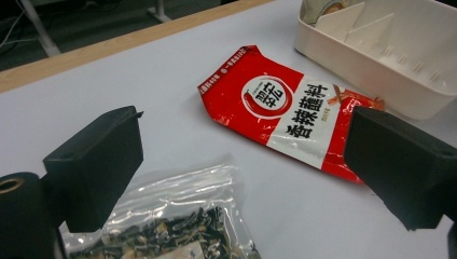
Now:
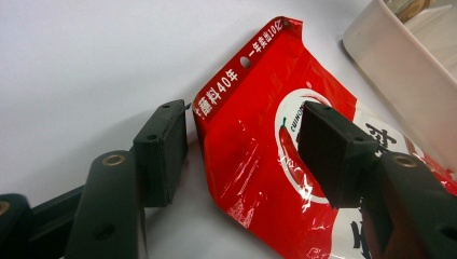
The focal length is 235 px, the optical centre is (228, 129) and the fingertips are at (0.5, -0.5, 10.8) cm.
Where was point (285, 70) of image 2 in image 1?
[249, 69]
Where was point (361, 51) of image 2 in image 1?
[303, 49]
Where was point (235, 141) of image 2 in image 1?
[219, 100]
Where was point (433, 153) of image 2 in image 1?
[366, 91]
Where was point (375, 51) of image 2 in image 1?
[309, 46]
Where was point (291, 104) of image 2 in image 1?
[253, 83]
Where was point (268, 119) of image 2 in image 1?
[238, 91]
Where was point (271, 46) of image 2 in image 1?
[239, 61]
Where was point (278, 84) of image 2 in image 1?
[245, 76]
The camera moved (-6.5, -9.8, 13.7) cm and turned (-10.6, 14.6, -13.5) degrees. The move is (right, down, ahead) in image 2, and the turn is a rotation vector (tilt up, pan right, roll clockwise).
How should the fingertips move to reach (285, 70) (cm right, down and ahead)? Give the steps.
Same point in image 1: (249, 69)
Lens distortion: small
Without the rotation = (249, 69) rotated by (10.6, -14.6, 13.5) degrees = (208, 20)
Parallax in x = 208 - 285 = -77 px
Pixels from centre = 208 - 228 = -20 px
Depth = (focal length × move right - pixels from centre × move ahead) / parallax = (235 × (-6.5) - (-20) × 13.7) / (-77) = (-1527.5 - (-274)) / (-77) = -1253.5 / (-77) = 16.3 cm
Right of the camera = (x - centre x) × depth / focal length = (285 - 228) × 16.3 / 235 = 4.0 cm
Down from the camera = (y - centre y) × depth / focal length = (70 - 129) × 16.3 / 235 = -4.1 cm
Offset = (right, down, depth) - fingertips = (4.0, -4.1, 16.3) - (0.5, -0.5, 10.8) = (3.5, -3.6, 5.5) cm
Between the fingers? no
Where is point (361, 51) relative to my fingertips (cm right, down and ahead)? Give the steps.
Same point in image 1: (303, 49)
Lens distortion: small
Without the rotation = (303, 49) rotated by (10.6, -14.6, 13.5) degrees = (266, 17)
Parallax in x = 266 - 361 = -95 px
Pixels from centre = 266 - 228 = 38 px
Depth = (focal length × move right - pixels from centre × move ahead) / parallax = (235 × (-6.5) - 38 × 13.7) / (-95) = (-1527.5 - 520.6) / (-95) = -2048.1 / (-95) = 21.6 cm
Right of the camera ≈ 12.4 cm
Down from the camera ≈ -7.3 cm
Offset = (right, down, depth) - fingertips = (12.4, -7.3, 21.6) - (0.5, -0.5, 10.8) = (11.9, -6.8, 10.8) cm
Between the fingers? no
